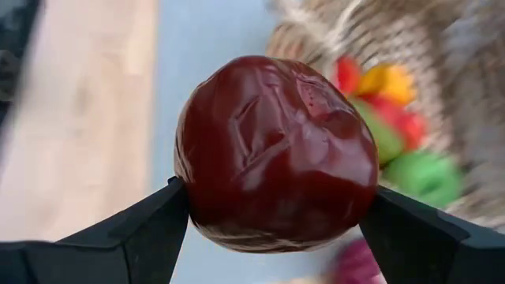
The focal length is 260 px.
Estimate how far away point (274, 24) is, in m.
0.438
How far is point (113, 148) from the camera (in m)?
0.307
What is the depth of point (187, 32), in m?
0.379
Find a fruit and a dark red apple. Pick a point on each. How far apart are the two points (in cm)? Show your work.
Fruit: at (192, 196), depth ≈ 9.2 cm
Dark red apple: at (276, 154), depth ≈ 7.7 cm
Offset in the image plane ≈ 3.3 cm
Depth offset = 9.2 - 7.7 = 1.5 cm
Distance = √(offset in the image plane² + depth offset²) = √(3.3² + 1.5²) = 3.6 cm
